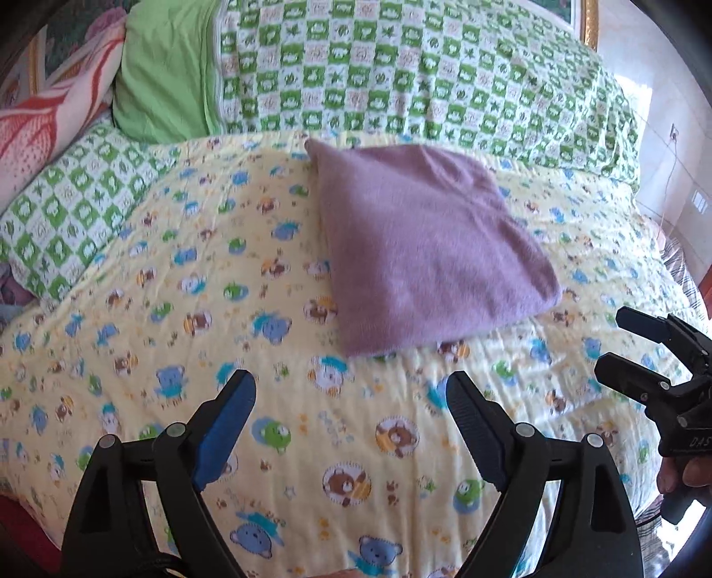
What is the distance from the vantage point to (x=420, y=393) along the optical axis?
0.199 m

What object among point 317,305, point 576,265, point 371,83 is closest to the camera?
point 317,305

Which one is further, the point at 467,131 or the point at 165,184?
the point at 467,131

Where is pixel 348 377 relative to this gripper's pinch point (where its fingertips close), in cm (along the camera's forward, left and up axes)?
(7.8, 0.2, -2.7)

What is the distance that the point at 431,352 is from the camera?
8.86 inches

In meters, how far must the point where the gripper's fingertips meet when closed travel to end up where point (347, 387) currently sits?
0.079

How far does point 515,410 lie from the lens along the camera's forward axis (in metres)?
0.187

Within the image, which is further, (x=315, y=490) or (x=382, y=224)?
(x=382, y=224)

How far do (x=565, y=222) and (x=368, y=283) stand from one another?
426mm

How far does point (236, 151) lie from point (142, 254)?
0.246m

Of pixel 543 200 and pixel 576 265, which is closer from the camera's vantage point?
pixel 576 265

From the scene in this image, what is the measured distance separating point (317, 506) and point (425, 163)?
1.253ft

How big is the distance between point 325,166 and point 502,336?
266mm

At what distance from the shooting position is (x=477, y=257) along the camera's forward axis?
0.760 feet

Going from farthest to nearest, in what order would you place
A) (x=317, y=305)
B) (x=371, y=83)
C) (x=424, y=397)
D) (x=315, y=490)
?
1. (x=371, y=83)
2. (x=317, y=305)
3. (x=424, y=397)
4. (x=315, y=490)

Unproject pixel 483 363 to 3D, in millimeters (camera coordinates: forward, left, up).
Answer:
(219, -117, -58)

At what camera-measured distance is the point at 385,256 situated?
216 mm

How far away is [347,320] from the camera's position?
0.216 meters

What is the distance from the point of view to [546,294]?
0.744ft

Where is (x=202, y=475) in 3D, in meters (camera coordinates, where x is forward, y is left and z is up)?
(0.057, 0.042, -0.050)

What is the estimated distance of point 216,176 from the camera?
1.183 ft

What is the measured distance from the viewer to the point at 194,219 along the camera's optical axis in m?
0.325

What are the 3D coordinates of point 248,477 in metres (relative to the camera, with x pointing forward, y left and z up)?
(0.146, 0.069, -0.120)

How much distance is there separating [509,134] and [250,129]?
0.536 meters

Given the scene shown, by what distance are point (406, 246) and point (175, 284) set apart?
243 millimetres

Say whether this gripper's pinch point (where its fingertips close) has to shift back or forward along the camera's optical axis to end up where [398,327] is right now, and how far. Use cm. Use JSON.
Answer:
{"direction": "forward", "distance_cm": 6.7}

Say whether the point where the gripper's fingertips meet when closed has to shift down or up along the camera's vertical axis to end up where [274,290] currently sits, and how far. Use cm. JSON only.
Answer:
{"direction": "up", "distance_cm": 4.2}
